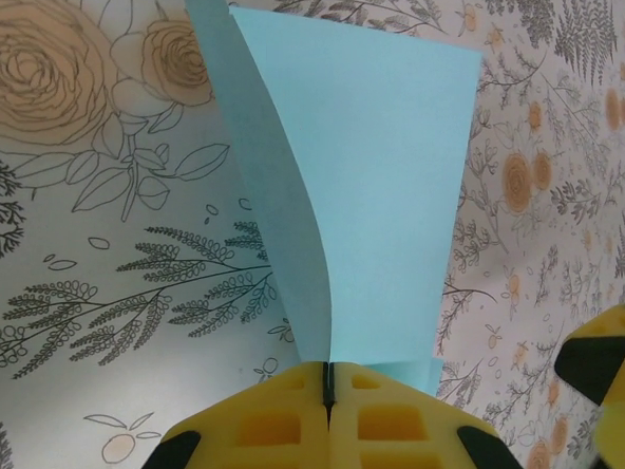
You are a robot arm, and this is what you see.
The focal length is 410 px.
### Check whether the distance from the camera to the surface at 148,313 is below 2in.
no

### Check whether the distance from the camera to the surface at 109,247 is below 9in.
yes

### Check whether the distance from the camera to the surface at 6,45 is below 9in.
yes

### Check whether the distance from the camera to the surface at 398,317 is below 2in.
no

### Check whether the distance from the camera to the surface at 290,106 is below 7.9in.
yes

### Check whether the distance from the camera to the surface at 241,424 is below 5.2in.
yes

